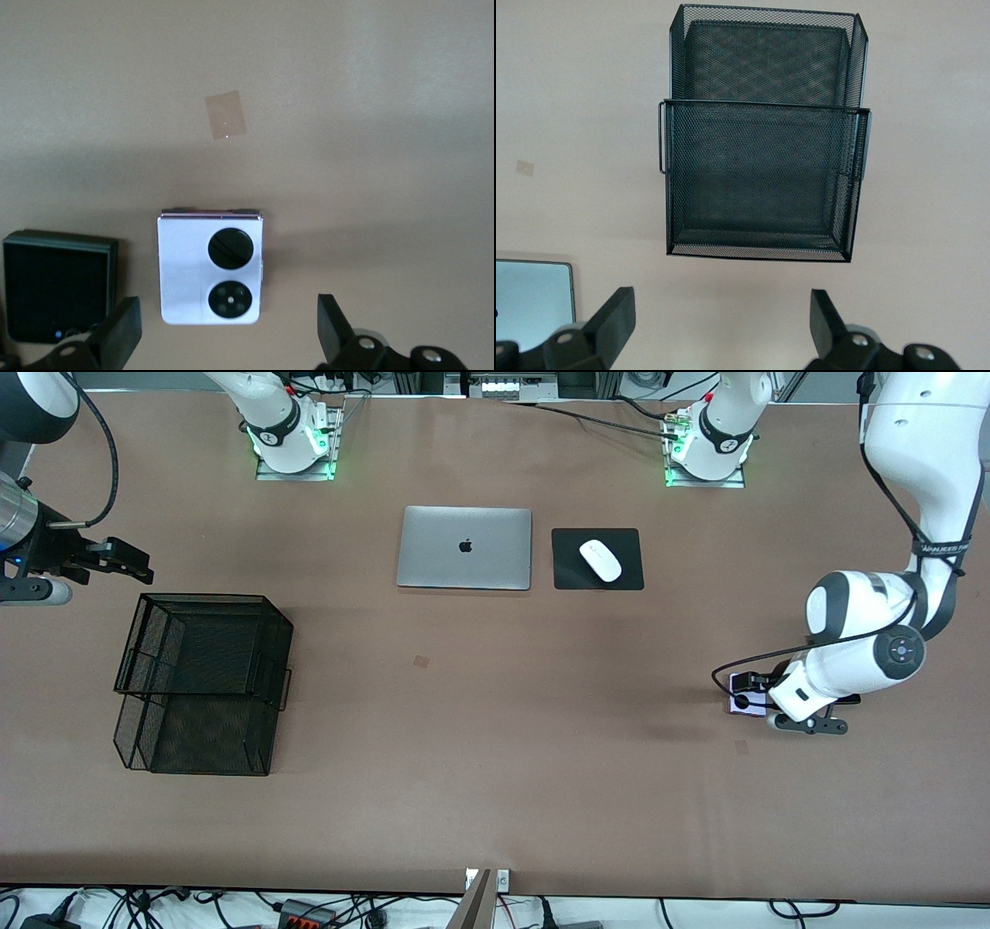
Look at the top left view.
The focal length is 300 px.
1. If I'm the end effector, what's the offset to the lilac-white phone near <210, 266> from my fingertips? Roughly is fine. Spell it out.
left by eighteen millimetres; up by one millimetre; forward by fifty-one millimetres
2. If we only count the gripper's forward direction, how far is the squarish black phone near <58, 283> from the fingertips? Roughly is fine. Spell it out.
forty-nine millimetres
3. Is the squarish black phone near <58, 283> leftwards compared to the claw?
yes
